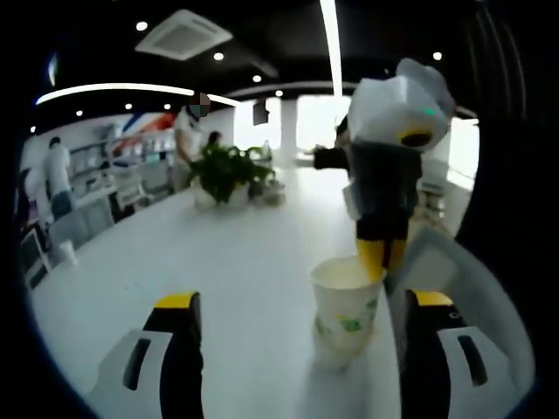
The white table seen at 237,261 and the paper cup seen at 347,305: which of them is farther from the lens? The white table
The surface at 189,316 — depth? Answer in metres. 0.070 m
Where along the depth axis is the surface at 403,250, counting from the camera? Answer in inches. 6.2 in
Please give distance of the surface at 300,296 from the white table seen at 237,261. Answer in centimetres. 19.5 cm
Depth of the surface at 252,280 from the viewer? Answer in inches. 15.2 in
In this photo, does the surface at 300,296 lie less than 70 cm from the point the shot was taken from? Yes
